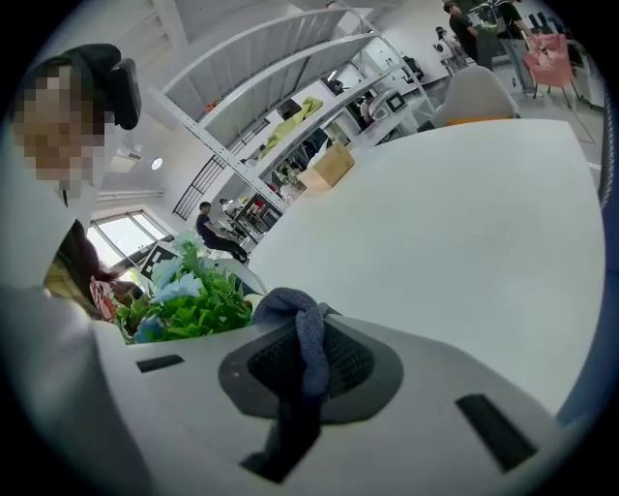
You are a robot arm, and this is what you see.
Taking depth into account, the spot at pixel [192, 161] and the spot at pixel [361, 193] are 7895 mm apart.
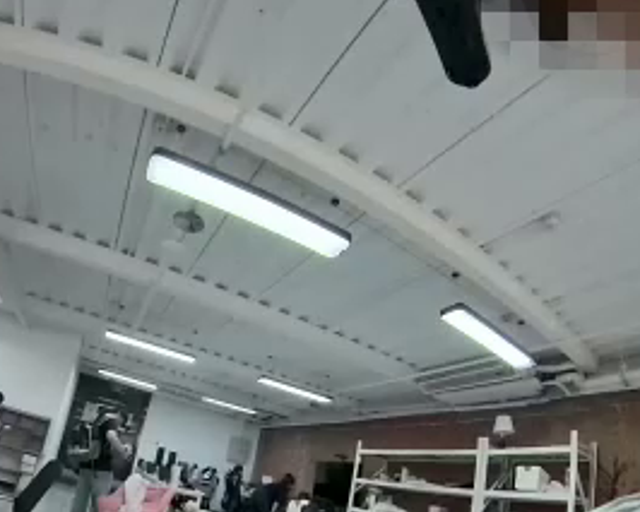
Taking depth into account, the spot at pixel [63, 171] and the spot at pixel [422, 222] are 2459 mm apart.
